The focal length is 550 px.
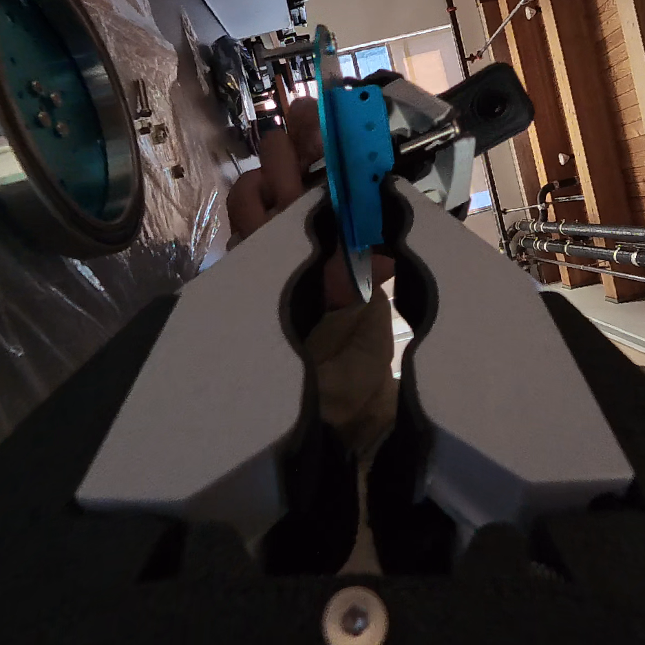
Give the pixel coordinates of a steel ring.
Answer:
(43, 106)

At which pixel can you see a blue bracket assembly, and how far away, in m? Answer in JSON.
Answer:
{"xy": [357, 156], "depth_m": 0.133}

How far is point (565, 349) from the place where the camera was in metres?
0.083

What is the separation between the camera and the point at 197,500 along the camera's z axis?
0.227ft

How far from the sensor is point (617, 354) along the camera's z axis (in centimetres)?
8.1

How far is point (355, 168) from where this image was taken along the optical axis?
13.4 centimetres

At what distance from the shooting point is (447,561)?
0.829ft
